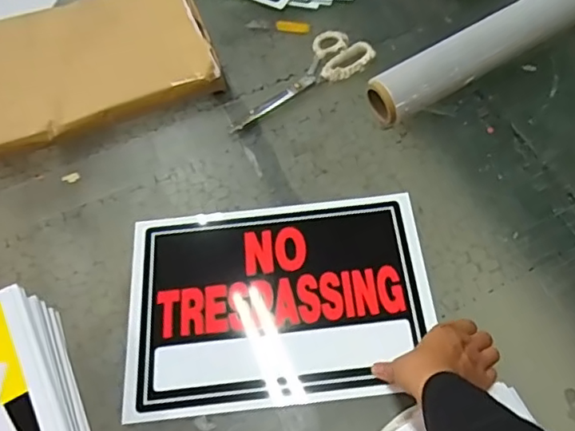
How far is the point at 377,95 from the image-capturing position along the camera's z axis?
0.777 metres

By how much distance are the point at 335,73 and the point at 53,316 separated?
0.509m

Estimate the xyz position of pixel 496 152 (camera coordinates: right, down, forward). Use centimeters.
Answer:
(28.9, -8.8, 77.3)

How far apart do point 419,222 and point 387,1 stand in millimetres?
441

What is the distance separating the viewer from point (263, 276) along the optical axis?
2.288 feet

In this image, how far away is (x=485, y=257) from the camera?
689 mm

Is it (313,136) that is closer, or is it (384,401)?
(384,401)

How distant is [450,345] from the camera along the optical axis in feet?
1.750

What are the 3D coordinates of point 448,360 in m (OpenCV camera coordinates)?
(0.148, 0.133, 0.515)

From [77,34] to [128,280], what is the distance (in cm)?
42.2

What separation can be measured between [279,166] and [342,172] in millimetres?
86

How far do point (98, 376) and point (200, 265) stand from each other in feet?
1.135

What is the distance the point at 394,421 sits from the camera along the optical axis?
58.9 centimetres

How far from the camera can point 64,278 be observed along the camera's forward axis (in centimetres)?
71.3

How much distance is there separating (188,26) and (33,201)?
0.337m

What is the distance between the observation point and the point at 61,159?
2.662 feet

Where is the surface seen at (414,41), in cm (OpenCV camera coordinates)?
(20.1, -27.6, 89.4)

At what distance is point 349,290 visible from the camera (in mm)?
677

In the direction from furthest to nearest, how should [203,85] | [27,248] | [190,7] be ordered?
1. [190,7]
2. [203,85]
3. [27,248]

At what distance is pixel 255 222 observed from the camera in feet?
2.419

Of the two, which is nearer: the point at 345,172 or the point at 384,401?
the point at 384,401

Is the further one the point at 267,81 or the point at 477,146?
the point at 267,81

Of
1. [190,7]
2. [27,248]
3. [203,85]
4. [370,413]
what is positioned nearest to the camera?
[370,413]
